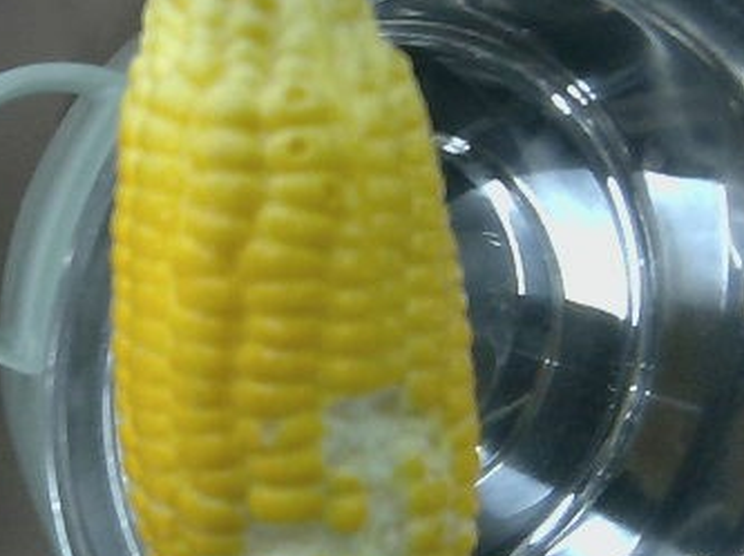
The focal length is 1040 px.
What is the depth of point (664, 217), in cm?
33.0
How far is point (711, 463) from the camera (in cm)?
31.7
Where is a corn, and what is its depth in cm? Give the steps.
Position in the image: (296, 409)
Opposite edges: (115, 306), (458, 278)
Apparent size = √((458 − 115)² + (306 − 278)²) = 344 px
Actual size ≈ 3.9 cm
Depth = focal length × actual size ÷ apparent size = 1040 × 3.9 ÷ 344 = 11.8 cm
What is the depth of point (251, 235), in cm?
10.6
